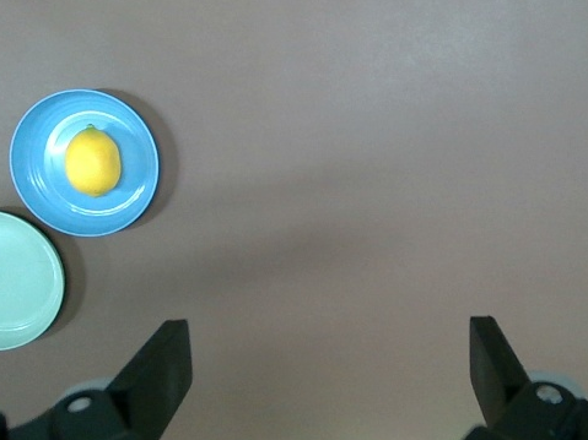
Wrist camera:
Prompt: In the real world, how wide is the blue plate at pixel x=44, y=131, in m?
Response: 0.196 m.

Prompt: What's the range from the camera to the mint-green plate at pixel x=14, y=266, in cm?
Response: 65.6 cm.

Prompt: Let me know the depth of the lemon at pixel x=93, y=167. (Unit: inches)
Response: 23.2 in.

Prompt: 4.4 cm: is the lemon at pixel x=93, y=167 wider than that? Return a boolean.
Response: True

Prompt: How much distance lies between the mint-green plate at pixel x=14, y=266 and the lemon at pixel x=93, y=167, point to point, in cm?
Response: 21.8 cm.

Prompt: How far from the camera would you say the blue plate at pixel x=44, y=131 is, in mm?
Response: 634 mm.

